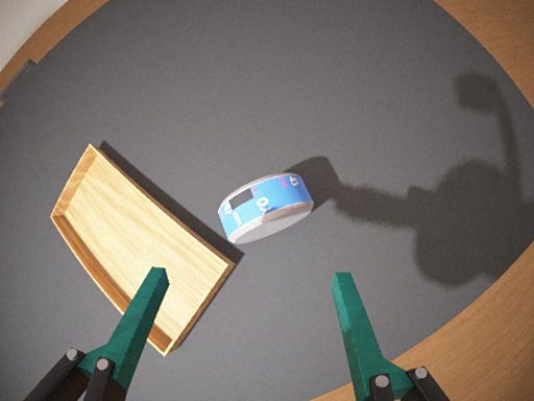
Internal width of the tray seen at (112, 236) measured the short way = 13 cm
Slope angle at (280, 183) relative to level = 31°
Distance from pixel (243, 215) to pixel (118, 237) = 21 cm
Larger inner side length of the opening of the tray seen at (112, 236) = 28 cm
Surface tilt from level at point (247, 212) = 15°
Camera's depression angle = 74°
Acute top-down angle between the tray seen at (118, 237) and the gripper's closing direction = 34°
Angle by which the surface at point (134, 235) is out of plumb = 90°
